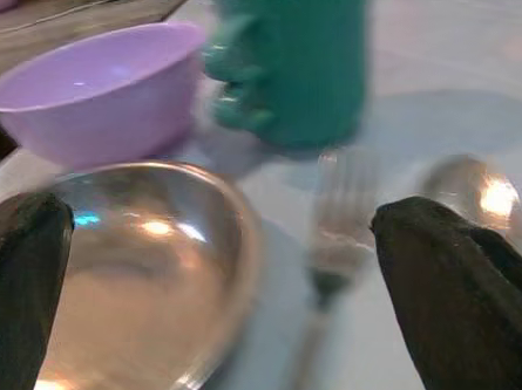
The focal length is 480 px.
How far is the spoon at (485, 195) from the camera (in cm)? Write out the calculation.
Actual span: about 3.8 cm
Edge pixels: (434, 168), (521, 215)
Span in the image = sqrt((521 - 434)^2 + (215 - 168)^2) = 99 px
Distance = focal length * actual span / span in the image = 480 * 3.8 / 99 = 18.4 cm
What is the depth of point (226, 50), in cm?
20.2
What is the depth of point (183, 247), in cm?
19.5
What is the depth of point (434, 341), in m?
0.08
